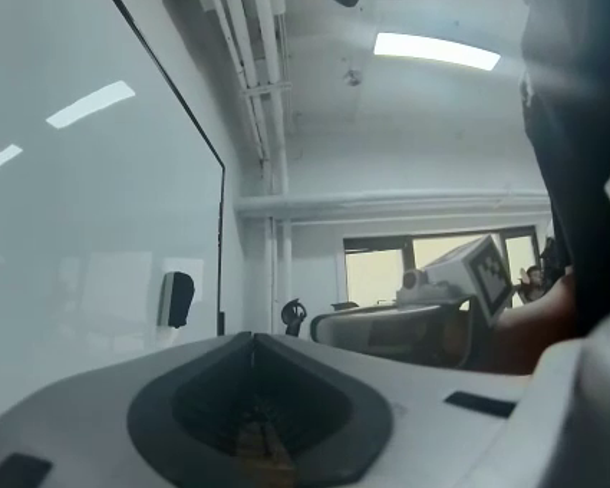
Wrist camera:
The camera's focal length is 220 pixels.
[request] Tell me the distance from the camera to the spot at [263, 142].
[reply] I'd say 2.18 m.
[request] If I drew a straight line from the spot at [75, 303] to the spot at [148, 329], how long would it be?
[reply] Close to 0.17 m.
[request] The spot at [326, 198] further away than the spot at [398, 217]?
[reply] No.
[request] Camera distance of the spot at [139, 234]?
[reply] About 0.31 m.
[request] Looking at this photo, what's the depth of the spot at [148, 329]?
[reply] Somewhere near 0.32 m.
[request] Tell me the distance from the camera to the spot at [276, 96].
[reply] Roughly 1.62 m from the viewpoint.
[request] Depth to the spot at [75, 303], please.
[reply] It's roughly 0.17 m from the lens.
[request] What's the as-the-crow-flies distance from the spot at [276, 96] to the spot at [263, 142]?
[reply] Looks like 0.63 m.
